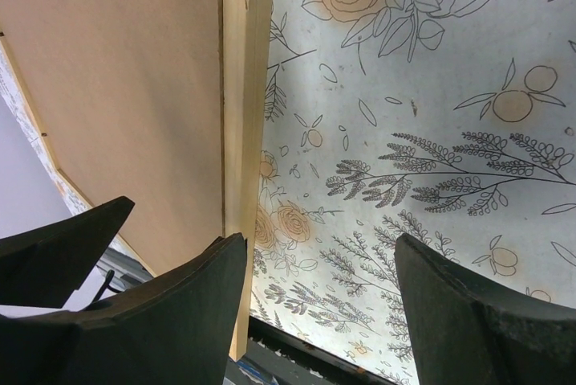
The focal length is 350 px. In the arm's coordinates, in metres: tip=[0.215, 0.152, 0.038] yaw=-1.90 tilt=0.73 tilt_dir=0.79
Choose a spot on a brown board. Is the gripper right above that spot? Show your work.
Brown board: at (119, 59)
Where the gripper would land: (363, 204)
Gap right in the image ≈ -0.191 m
Gap up in the image ≈ 0.048 m
Image right, in the arm's axes = (cos(yaw), sin(yaw)) = (cos(-1.90), sin(-1.90)) = (-0.323, -0.946)
Image up, in the arm's axes = (-sin(yaw), cos(yaw)) = (0.946, -0.323)
Move = gap right · image right + gap up · image up = -0.191 · (-0.323, -0.946) + 0.048 · (0.946, -0.323) = (0.107, 0.165) m
New position = tip + move = (0.215, 0.152) + (0.107, 0.165) = (0.322, 0.317) m
Length of the move = √(0.107² + 0.165²) = 0.197 m
Lined up (within 0.02 m)? 0.197 ≥ 0.02, so no
